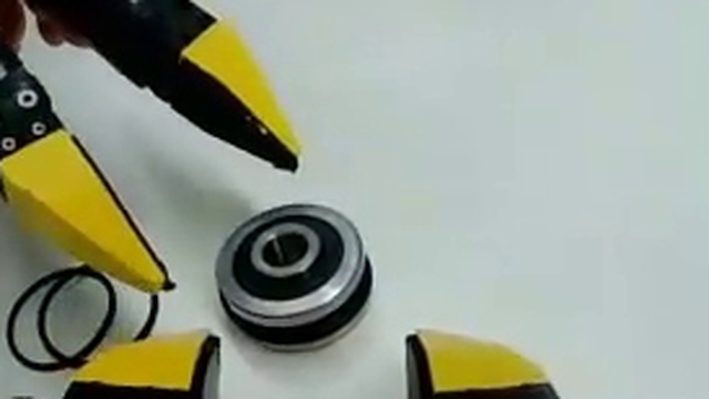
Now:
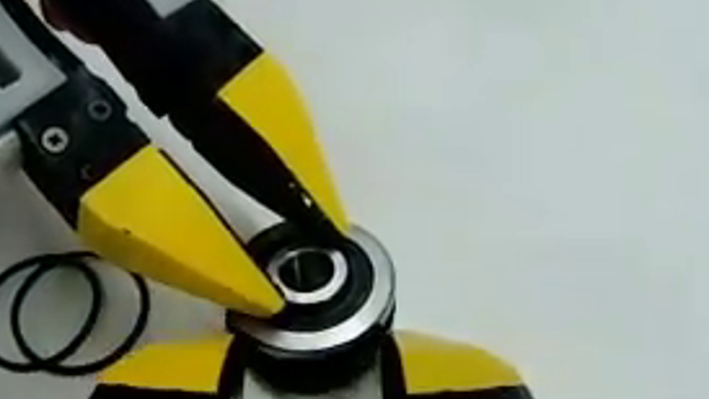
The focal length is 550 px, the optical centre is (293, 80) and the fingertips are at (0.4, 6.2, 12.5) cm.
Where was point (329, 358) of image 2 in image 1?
[308, 322]
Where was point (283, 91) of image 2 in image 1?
[237, 50]
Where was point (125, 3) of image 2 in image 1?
out of view
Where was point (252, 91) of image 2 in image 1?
[209, 52]
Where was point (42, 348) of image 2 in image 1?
[67, 347]
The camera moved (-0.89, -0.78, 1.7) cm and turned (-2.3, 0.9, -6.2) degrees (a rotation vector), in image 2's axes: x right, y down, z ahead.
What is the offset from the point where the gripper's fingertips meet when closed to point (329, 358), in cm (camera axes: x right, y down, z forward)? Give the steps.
Match in image 1: (308, 322)
Lens distortion: too large to triangulate
Depth by eye ≈ 11.3 cm
Right of the camera ≈ 0.8 cm
Down from the camera ≈ 6.3 cm
Offset = (right, down, depth) − fingertips = (0.8, 6.3, 11.3) − (0.4, 6.2, 12.5) = (0.4, 0.1, -1.2) cm
Between the fingers? yes
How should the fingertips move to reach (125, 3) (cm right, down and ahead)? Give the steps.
Match in image 1: out of view, so can't triangulate
Depth by eye ≈ 13.5 cm
Right of the camera ≈ -4.3 cm
Down from the camera ≈ -2.0 cm
Offset = (right, down, depth) − fingertips = (-4.3, -2.0, 13.5) − (0.4, 6.2, 12.5) = (-4.7, -8.2, 1.0) cm
Between the fingers? no
